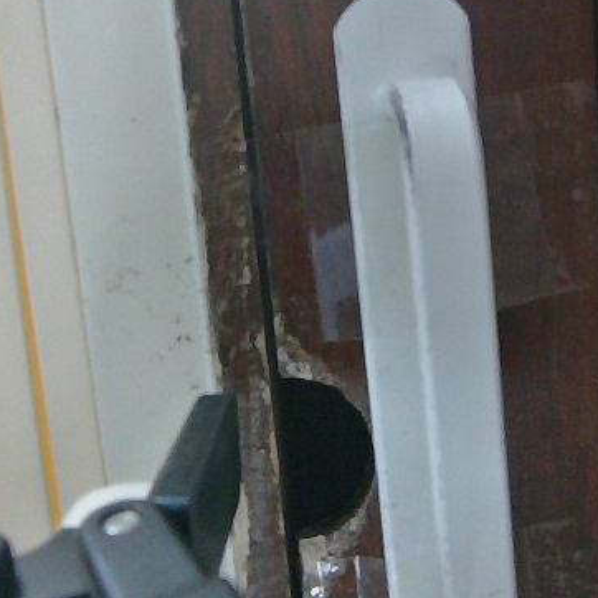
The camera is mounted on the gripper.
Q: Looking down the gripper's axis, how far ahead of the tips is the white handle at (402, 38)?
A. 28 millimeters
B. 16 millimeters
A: A
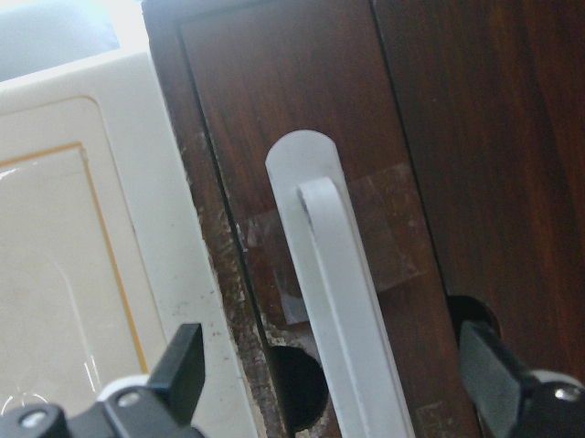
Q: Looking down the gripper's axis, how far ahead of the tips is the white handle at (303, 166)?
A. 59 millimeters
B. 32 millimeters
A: B
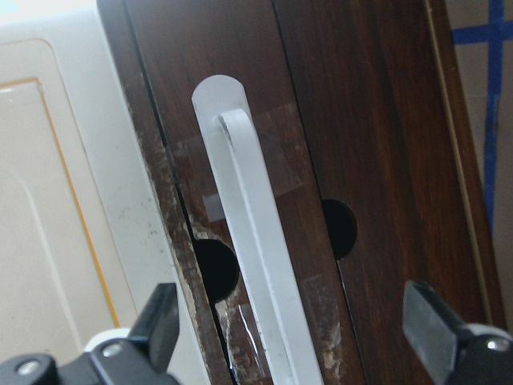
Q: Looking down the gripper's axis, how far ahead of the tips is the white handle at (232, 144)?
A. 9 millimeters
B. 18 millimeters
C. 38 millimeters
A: C
